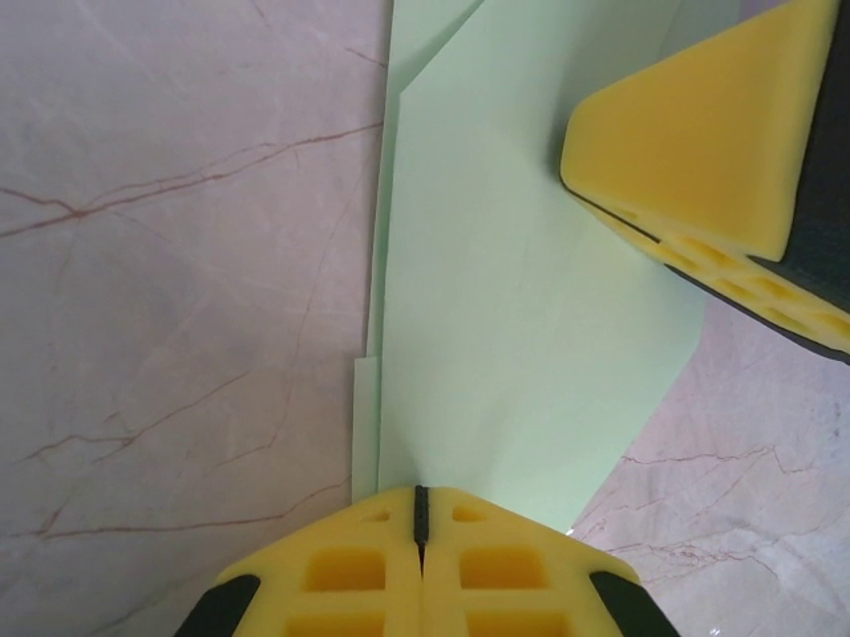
Query: Which way must you shift to be aligned with the paper at 510,304: left or right?
Result: right
Query: Distance of the paper at 510,304 from the lens? No need to be exact. Don't use digits.
Result: four inches
Query: Please tell me if, in the camera image, the end effector must shift up or down to be aimed at the paper at 510,304.
Result: up
